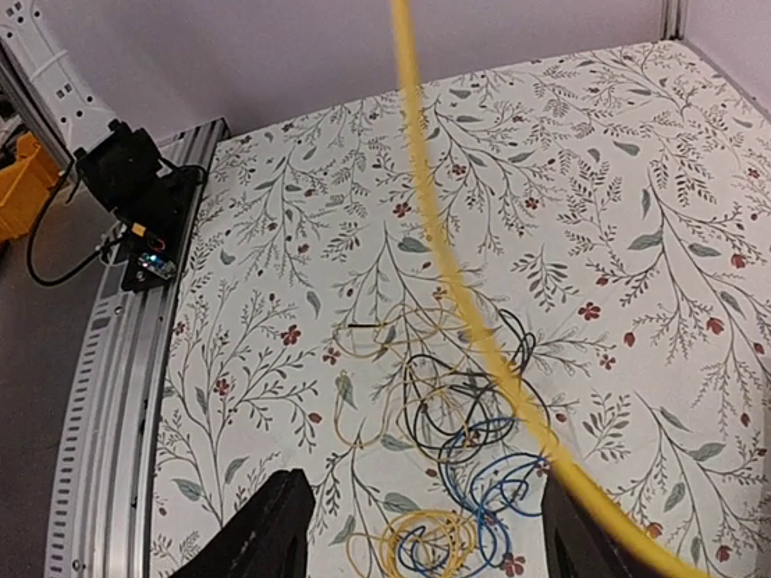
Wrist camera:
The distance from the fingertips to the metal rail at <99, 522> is 39.2 centimetres.
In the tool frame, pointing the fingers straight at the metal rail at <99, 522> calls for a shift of 27.7 centimetres left and 25.6 centimetres down.
